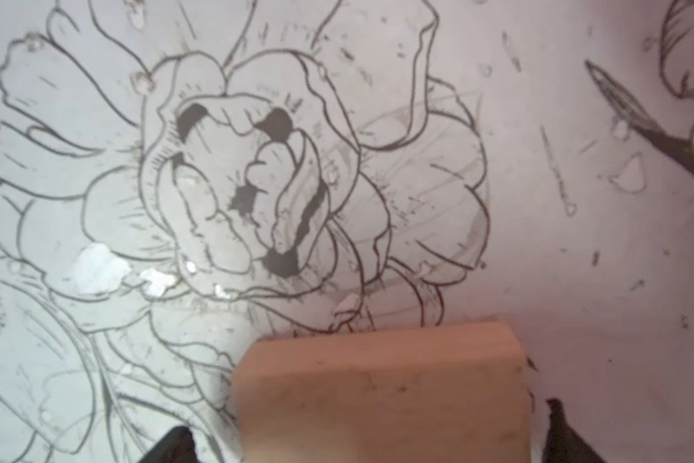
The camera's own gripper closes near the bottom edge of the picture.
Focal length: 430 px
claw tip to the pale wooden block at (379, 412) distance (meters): 0.014
